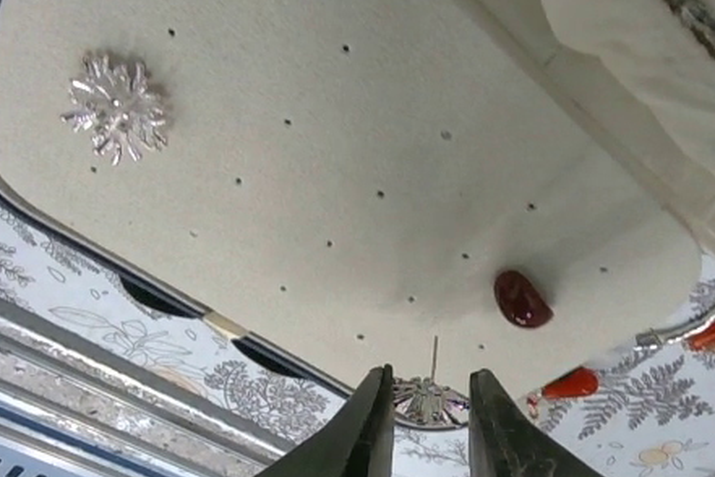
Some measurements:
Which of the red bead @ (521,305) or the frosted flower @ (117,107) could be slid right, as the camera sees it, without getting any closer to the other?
the red bead

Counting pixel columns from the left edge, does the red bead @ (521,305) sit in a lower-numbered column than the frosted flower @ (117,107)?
no

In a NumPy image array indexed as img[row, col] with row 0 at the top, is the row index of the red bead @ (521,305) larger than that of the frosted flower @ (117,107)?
yes

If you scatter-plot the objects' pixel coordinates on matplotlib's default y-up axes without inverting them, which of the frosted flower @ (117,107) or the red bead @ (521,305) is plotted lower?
the frosted flower

